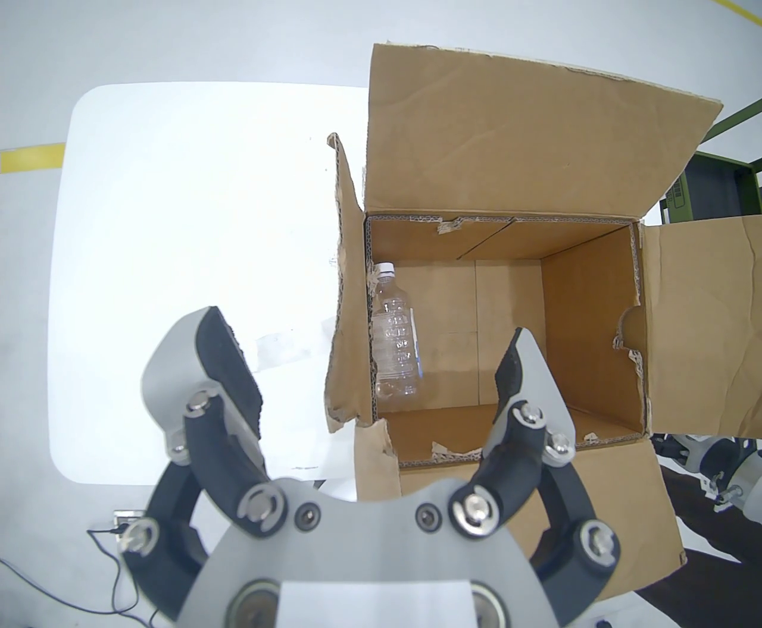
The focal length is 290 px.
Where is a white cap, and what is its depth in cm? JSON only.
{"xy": [384, 269], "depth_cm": 37.7}
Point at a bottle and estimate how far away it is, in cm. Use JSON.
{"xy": [395, 343], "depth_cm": 37.3}
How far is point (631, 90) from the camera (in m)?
0.178
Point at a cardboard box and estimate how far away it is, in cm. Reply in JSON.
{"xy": [512, 179], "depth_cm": 24.5}
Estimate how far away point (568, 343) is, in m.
0.394
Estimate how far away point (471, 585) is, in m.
0.049
